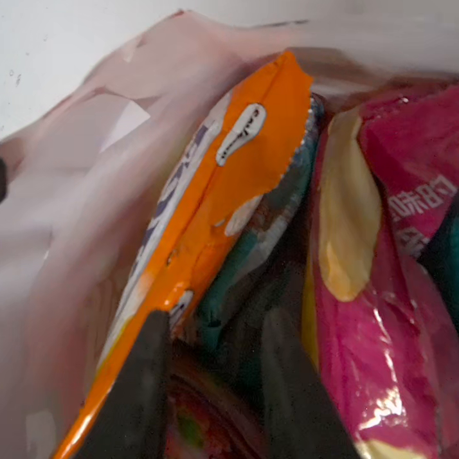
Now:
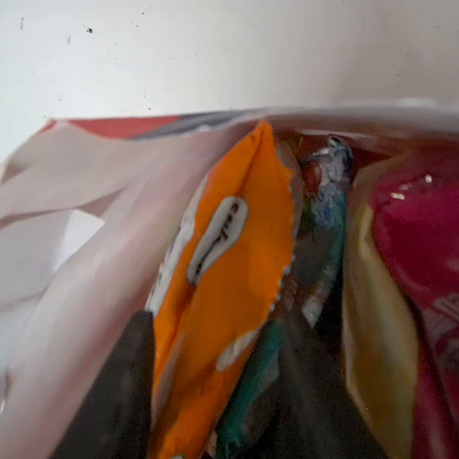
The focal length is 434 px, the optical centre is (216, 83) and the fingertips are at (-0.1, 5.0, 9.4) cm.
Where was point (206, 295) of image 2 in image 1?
[228, 173]
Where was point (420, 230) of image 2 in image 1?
[391, 137]
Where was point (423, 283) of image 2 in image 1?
[386, 180]
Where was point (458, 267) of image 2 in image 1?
[411, 169]
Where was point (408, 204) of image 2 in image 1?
[385, 117]
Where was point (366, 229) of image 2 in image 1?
[356, 132]
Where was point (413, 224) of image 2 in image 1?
[387, 132]
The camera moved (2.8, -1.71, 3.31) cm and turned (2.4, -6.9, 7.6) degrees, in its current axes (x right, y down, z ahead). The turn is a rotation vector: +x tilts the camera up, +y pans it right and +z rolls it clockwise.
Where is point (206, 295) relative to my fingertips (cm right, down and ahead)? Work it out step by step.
Same point in image 1: (228, 173)
Lens distortion: small
Without the rotation = (228, 173) rotated by (-2.4, 6.9, -7.6) degrees = (294, 187)
Disparity in y = 187 - 295 = -108 px
Pixels from centre = 187 - 83 = 104 px
Depth = (focal length * move down - pixels from centre * move ahead) / disparity = (434 * (-1.71) - 104 * 3.31) / (-108) = (-742.14 - 344.24) / (-108) = -1086.38 / (-108) = 10.1 cm
Right of the camera ~ -0.2 cm
Down from the camera ~ 4.6 cm
From the fingertips = (right, down, depth) - fingertips = (-0.2, 4.6, 10.1) - (-0.1, 5.0, 9.4) = (-0.1, -0.4, 0.7) cm
If I closed now, would that point be between the fingertips? maybe
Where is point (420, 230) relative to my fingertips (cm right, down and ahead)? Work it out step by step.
Same point in image 1: (391, 137)
Lens distortion: small
Without the rotation = (391, 137) rotated by (-2.4, 6.9, -7.6) degrees = (464, 130)
Disparity in y = 130 - 230 = -100 px
Pixels from centre = 130 - 83 = 47 px
Depth = (focal length * move down - pixels from centre * move ahead) / disparity = (434 * (-1.71) - 47 * 3.31) / (-100) = (-742.14 - 155.57) / (-100) = -897.71 / (-100) = 9.0 cm
Right of the camera = (x - centre x) * depth / focal length = (420 - 216) * 9.0 / 434 = 4.2 cm
Down from the camera = (y - centre y) * depth / focal length = (230 - 83) * 9.0 / 434 = 3.0 cm
From the fingertips = (right, down, depth) - fingertips = (4.2, 3.0, 9.0) - (-0.1, 5.0, 9.4) = (4.3, -2.0, -0.4) cm
If I closed now, would that point be between the fingertips? no
